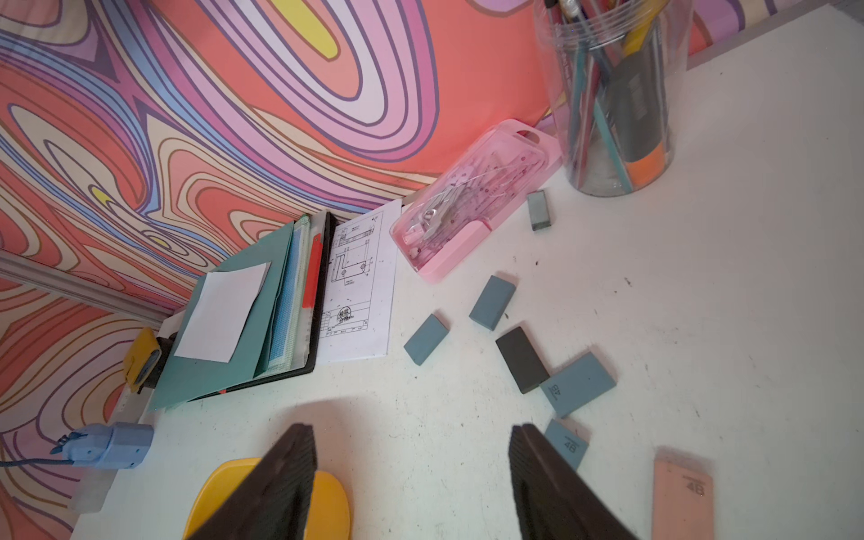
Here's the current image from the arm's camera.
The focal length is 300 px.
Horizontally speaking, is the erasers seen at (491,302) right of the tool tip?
yes

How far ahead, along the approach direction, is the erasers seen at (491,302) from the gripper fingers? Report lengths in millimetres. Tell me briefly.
185 mm ahead.

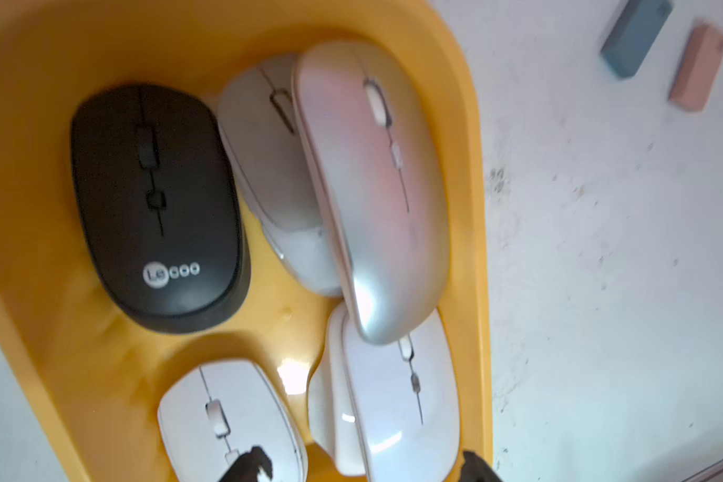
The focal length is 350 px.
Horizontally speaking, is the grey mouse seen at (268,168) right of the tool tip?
no

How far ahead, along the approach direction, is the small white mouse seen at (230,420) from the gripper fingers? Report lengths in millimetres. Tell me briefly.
63 mm ahead.

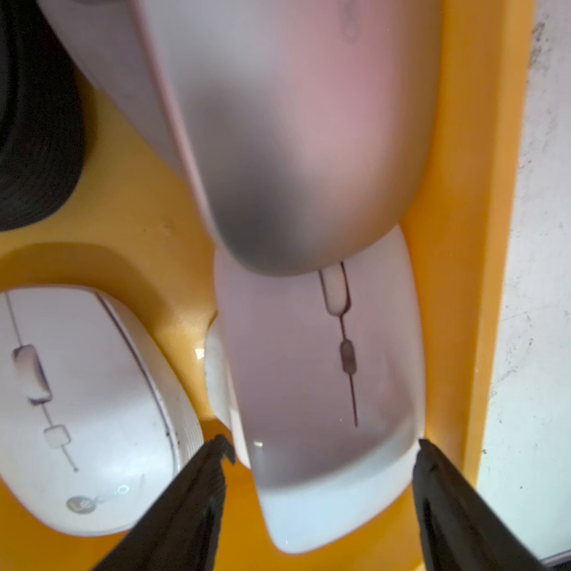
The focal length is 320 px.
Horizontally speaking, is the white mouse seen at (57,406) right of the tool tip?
no

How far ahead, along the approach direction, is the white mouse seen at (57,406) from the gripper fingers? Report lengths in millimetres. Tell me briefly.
13 mm ahead.

